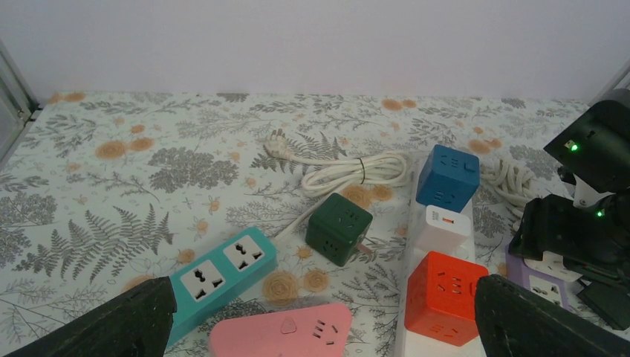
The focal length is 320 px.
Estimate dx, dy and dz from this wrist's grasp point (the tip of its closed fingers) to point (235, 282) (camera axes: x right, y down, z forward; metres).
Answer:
(-0.085, 0.072, 0.232)

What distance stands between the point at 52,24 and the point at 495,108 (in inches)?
31.98

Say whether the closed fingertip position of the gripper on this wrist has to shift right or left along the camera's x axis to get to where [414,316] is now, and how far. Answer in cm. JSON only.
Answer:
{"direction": "right", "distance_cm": 9.0}

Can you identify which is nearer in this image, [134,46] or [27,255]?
[27,255]

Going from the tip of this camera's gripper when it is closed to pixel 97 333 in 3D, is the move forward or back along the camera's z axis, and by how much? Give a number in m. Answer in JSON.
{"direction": "back", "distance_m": 0.030}

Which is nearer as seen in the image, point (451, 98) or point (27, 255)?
point (27, 255)

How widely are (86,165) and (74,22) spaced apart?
0.720ft

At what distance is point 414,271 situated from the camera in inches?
13.06

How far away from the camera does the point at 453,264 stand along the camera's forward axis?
30.5 cm

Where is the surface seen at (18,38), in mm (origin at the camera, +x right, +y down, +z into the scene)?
(-446, -208, 479)

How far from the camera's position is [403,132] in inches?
23.13

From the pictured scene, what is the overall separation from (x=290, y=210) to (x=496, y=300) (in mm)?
364

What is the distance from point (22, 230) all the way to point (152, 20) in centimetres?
33.7

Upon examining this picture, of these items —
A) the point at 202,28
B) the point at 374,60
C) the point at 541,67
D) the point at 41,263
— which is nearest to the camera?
the point at 41,263

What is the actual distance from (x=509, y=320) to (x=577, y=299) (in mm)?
441

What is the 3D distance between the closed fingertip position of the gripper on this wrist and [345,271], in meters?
0.302

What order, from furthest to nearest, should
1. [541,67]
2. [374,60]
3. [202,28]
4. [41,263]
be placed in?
[541,67], [374,60], [202,28], [41,263]

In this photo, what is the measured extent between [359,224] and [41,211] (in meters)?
0.384

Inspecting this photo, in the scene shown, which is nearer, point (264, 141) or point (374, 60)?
point (264, 141)

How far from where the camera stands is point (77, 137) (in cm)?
47.7

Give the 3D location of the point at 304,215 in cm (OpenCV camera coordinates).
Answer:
(-1.5, 5.0, 42.7)

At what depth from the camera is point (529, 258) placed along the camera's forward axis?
0.348 m

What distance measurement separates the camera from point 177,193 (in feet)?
1.415

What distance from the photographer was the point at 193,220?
0.405 meters

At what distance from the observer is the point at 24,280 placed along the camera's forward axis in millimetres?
331

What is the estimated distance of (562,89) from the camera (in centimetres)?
73.3

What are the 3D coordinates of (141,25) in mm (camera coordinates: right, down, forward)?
(-270, -234, 492)
